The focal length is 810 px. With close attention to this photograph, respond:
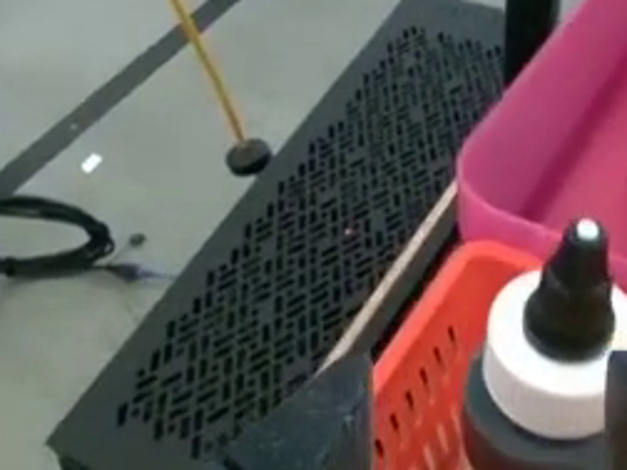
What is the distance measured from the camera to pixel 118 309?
4.412 feet

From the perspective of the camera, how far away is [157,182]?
1.534 metres

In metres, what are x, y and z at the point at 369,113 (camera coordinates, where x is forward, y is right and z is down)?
(0.706, 0.051, -0.107)

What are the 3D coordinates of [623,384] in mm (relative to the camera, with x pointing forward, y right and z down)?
(95, 38, 18)

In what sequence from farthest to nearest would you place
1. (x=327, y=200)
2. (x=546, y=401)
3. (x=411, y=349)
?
(x=327, y=200) → (x=411, y=349) → (x=546, y=401)

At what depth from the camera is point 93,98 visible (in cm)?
173.0

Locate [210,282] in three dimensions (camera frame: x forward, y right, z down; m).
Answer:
(0.603, -0.073, 0.035)

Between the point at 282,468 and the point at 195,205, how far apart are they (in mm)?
1424

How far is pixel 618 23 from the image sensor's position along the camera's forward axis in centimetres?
27.3

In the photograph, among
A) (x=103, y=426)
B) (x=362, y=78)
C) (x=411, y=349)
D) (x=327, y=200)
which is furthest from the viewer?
(x=362, y=78)

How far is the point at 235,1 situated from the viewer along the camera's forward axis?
1891 millimetres

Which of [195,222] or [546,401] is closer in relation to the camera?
[546,401]

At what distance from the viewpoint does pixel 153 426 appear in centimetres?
52.7

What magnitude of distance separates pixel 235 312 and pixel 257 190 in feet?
0.391

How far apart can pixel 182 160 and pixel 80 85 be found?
35.8 centimetres

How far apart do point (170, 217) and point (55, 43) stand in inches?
26.07

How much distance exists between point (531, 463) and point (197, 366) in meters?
0.438

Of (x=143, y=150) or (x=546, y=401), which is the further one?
(x=143, y=150)

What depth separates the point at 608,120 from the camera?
0.285 m

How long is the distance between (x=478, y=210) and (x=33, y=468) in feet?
3.680

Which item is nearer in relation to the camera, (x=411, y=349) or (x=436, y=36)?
(x=411, y=349)

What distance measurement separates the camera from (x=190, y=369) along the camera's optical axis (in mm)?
554

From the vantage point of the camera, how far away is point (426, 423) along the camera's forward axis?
194 millimetres
